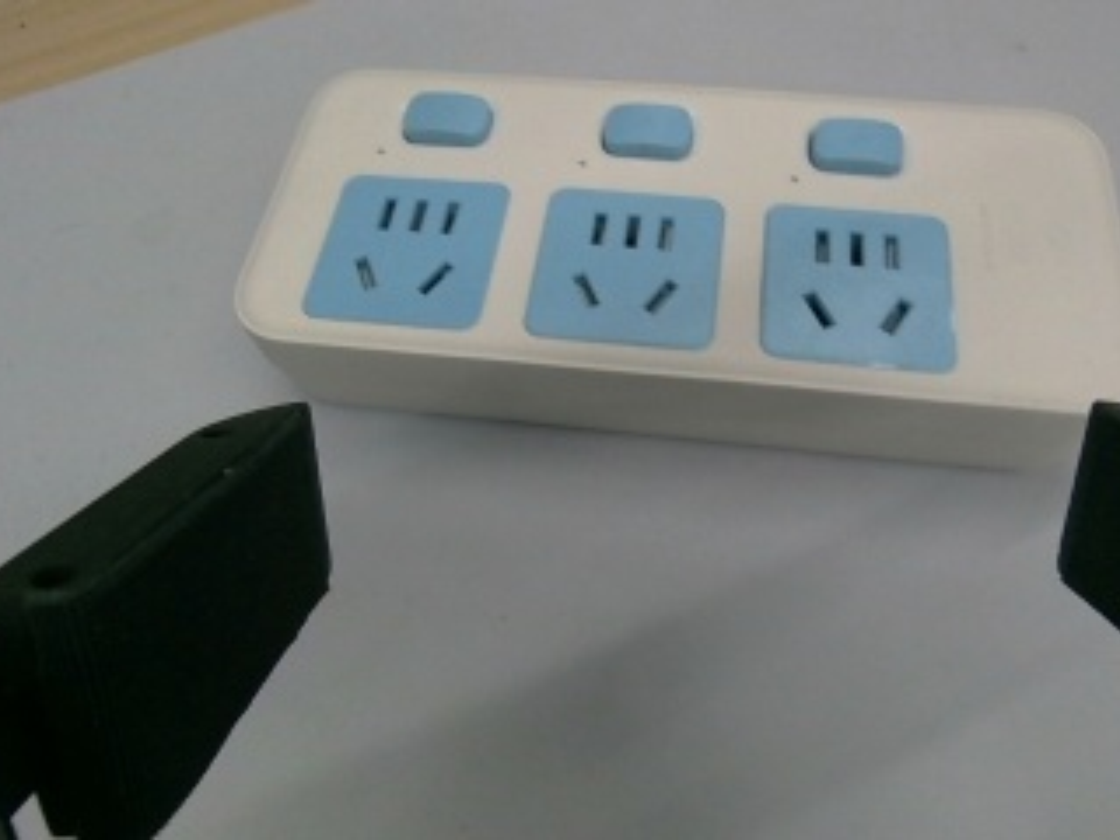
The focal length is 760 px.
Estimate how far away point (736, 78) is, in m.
0.200
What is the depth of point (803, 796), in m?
0.129
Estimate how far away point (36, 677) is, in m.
0.055
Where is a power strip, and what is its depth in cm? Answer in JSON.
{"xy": [775, 271], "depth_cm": 13.9}
